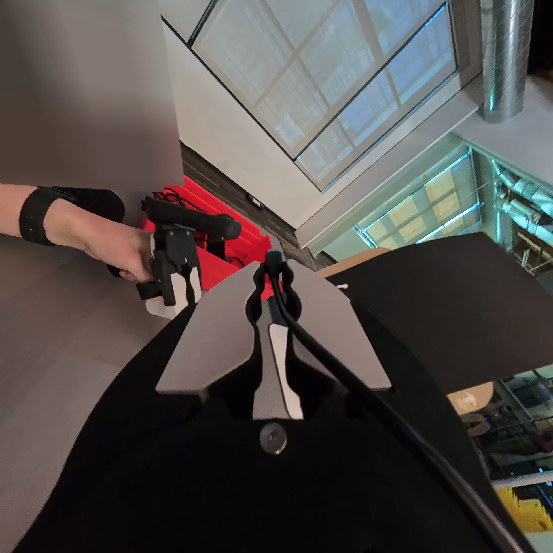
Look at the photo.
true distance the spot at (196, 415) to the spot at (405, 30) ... 369.1 centimetres
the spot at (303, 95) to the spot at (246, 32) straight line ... 77.5 centimetres
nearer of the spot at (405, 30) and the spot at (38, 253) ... The spot at (38, 253)
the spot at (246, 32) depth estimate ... 211.8 centimetres
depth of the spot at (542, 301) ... 42.6 centimetres
